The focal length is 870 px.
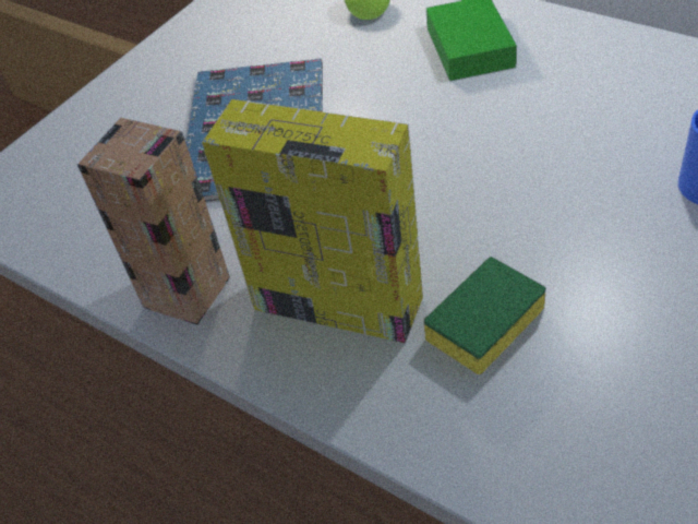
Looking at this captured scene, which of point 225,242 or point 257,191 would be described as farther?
point 225,242

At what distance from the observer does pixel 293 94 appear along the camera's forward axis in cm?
111.4

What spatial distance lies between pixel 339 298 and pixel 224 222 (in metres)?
0.22

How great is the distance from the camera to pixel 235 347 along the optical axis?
86.5 centimetres

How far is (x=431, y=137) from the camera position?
1.04m

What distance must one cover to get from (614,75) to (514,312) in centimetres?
42.1

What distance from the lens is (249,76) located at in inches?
45.30

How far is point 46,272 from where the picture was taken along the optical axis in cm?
96.6

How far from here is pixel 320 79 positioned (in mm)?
1129

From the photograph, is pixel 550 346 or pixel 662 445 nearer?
pixel 662 445

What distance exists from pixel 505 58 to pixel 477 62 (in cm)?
3.7

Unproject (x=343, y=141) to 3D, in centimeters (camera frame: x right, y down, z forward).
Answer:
(-0.5, -9.8, 70.7)

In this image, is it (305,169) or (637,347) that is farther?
(637,347)

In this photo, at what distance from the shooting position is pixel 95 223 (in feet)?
3.31

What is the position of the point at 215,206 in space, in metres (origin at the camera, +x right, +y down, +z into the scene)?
(-0.154, -0.063, 1.005)

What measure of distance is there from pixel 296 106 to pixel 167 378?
0.74m

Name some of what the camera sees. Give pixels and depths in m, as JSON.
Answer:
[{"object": "box", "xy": [321, 215], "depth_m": 0.745}, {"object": "sponge", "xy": [484, 314], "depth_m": 0.816}]

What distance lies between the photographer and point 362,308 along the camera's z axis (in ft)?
2.71
